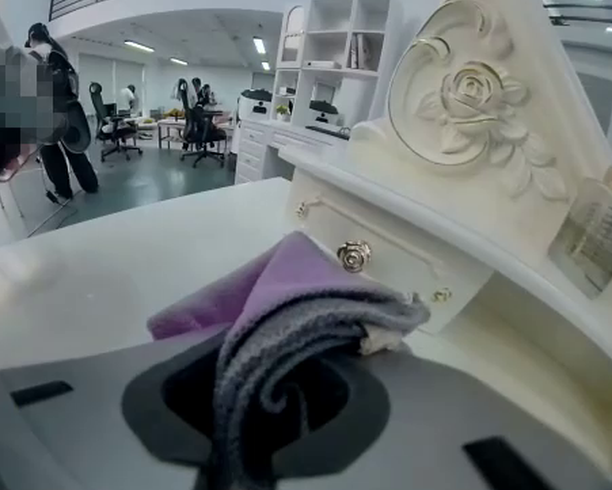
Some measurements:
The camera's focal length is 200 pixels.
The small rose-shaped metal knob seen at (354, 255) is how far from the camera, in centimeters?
14.7 cm

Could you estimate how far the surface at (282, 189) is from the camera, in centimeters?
32.6 cm

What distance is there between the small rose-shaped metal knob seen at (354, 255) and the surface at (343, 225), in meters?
0.025 m

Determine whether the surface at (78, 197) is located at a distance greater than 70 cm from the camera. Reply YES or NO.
YES

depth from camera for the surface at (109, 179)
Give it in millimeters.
1517 mm

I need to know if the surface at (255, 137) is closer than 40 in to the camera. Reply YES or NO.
NO

